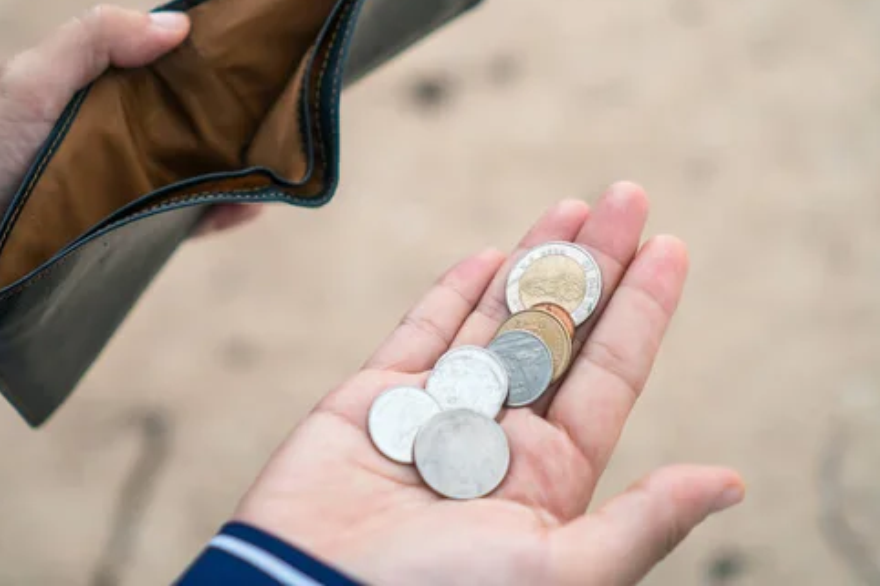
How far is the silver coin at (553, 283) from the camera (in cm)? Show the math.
Edges: (505, 283), (602, 283)
True size ≈ 2.5 cm
Apparent size = 602 - 505 = 97 px
Focal length ≈ 1910 px
Depth = focal length × true size / apparent size = 1910 × 2.5 / 97 = 49.2 cm
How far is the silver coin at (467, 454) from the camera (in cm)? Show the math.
Edges: (413, 454), (510, 454)
True size ≈ 2.4 cm
Apparent size = 510 - 413 = 97 px
Depth = focal length × true size / apparent size = 1910 × 2.4 / 97 = 47.3 cm
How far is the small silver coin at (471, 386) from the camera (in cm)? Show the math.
Edges: (425, 382), (508, 382)
True size ≈ 2.1 cm
Apparent size = 508 - 425 = 83 px
Depth = focal length × true size / apparent size = 1910 × 2.1 / 83 = 48.3 cm
